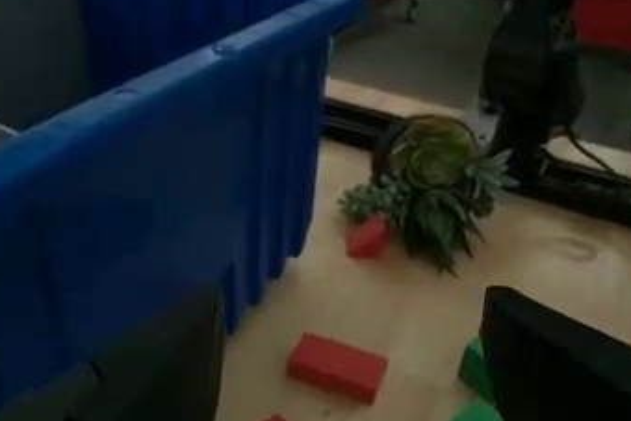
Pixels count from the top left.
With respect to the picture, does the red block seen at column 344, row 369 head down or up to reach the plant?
up

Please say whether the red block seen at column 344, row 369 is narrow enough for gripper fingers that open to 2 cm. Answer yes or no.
No

